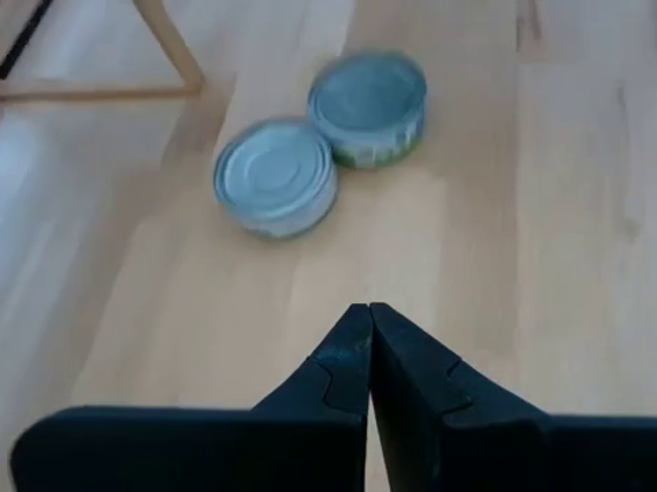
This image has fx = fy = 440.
the point at 322,166 range from camera:
300 mm
distance from camera to the point at 409,443:
72 mm
the point at 322,166 → the point at 119,256 length:
172 mm
range to the point at 553,90:
325 mm
the point at 93,327 distance to camera:
312 mm
